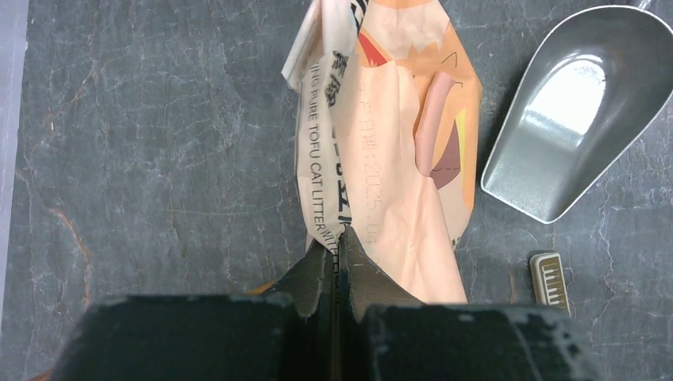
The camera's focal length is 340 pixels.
**Question:** What left-right shift would put the TCP in line with the scoop?
1: 0.184 m right 2: 0.184 m left
**Answer:** 1

**Question:** Robot, how far forward along the gripper's pointing direction is the scoop from your fingertips?
1: 0.349 m 2: 0.129 m 3: 0.212 m 4: 0.078 m
**Answer:** 2

